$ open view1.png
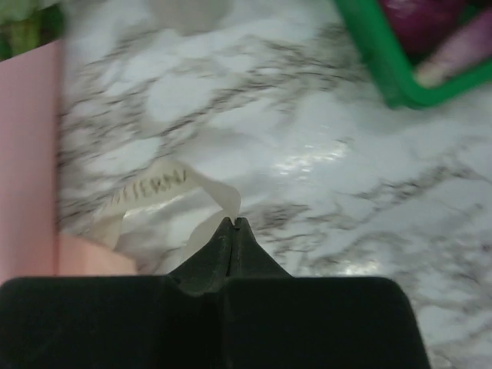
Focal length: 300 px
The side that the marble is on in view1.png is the right.
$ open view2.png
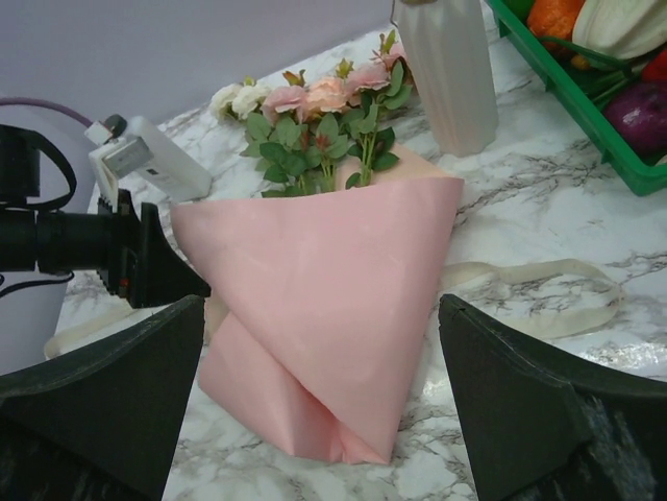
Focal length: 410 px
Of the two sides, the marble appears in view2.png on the right.
